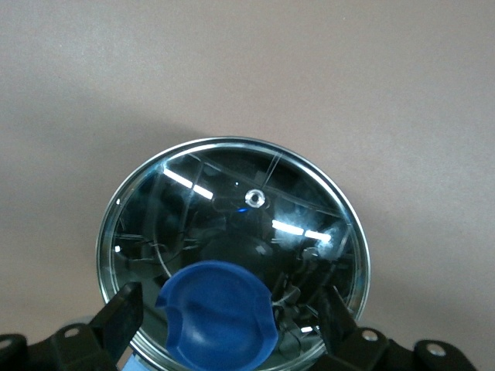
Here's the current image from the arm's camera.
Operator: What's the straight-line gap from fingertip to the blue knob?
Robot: approx. 2.0 centimeters
